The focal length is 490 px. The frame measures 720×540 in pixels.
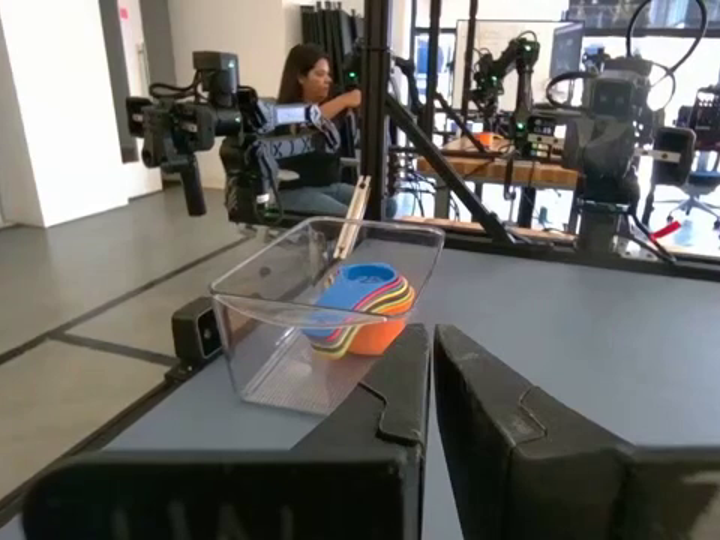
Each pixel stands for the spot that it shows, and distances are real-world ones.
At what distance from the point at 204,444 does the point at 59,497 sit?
369 millimetres

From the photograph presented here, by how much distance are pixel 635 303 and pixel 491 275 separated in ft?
0.62

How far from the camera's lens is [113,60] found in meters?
4.06

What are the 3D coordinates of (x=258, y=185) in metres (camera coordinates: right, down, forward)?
(-0.199, -0.169, 0.992)

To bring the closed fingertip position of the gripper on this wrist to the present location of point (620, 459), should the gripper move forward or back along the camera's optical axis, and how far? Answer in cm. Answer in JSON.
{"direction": "back", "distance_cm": 7.2}

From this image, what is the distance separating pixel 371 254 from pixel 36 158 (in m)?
3.91

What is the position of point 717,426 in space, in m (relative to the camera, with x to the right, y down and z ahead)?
(0.290, 0.127, 0.372)

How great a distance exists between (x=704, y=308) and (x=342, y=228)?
46.9cm

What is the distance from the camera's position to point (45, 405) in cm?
196.3

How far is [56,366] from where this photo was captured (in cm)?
220.4

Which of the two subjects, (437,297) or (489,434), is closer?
(489,434)

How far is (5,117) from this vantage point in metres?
3.57

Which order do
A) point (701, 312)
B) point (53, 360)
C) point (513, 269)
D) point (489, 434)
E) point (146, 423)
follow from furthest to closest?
point (53, 360) > point (513, 269) > point (701, 312) > point (146, 423) > point (489, 434)

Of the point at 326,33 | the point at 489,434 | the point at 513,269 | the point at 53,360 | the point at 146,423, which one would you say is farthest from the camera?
the point at 326,33

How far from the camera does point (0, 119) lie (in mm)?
3584

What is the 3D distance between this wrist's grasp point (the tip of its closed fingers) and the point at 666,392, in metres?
0.41

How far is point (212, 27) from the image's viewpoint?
4028mm

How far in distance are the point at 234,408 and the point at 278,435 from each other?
0.05m

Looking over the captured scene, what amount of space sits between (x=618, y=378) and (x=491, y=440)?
1.473ft

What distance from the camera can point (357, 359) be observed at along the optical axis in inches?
16.50

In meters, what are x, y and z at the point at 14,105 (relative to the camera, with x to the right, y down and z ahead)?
(-2.360, -1.127, 3.514)

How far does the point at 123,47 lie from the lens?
13.387ft

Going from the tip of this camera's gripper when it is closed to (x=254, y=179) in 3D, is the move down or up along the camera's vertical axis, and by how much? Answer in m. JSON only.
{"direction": "up", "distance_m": 0.197}

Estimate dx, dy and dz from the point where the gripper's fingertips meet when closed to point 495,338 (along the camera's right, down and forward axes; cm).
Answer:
(12.8, 5.4, 40.9)

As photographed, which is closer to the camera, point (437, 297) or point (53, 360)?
point (437, 297)

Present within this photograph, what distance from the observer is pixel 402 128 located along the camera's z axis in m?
0.82

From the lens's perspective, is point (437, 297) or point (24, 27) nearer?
point (437, 297)
